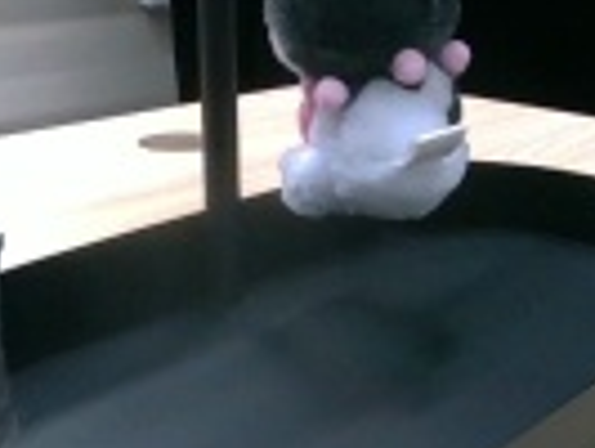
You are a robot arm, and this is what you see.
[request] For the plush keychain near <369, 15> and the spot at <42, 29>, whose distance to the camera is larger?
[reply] The spot at <42, 29>
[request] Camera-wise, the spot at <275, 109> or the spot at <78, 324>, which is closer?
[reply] The spot at <78, 324>
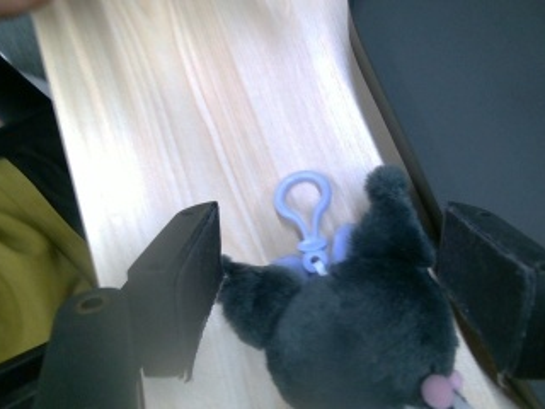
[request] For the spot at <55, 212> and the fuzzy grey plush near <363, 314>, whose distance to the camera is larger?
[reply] The spot at <55, 212>
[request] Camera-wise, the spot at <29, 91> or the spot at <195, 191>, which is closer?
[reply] The spot at <195, 191>
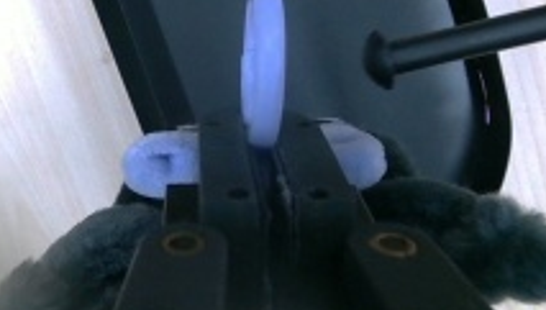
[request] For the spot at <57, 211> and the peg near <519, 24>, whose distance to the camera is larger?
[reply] The spot at <57, 211>
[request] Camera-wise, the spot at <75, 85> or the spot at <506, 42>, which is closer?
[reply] The spot at <506, 42>
